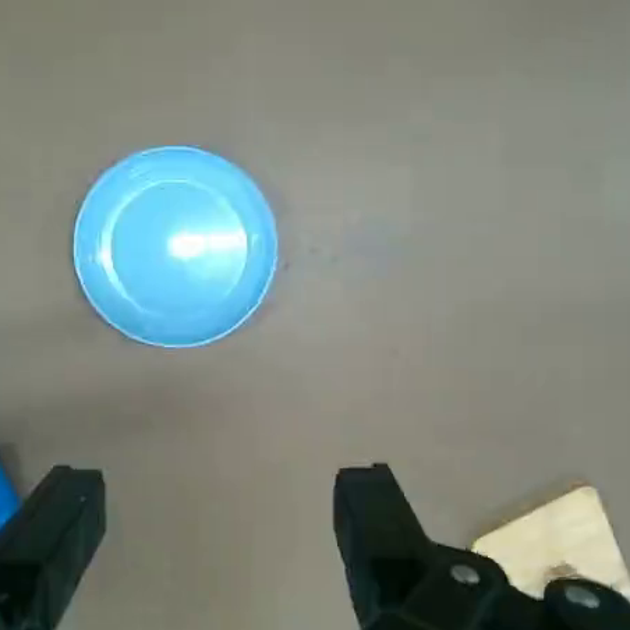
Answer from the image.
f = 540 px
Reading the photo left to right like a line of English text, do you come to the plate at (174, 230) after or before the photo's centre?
before
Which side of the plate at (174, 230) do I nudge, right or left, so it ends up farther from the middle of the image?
right
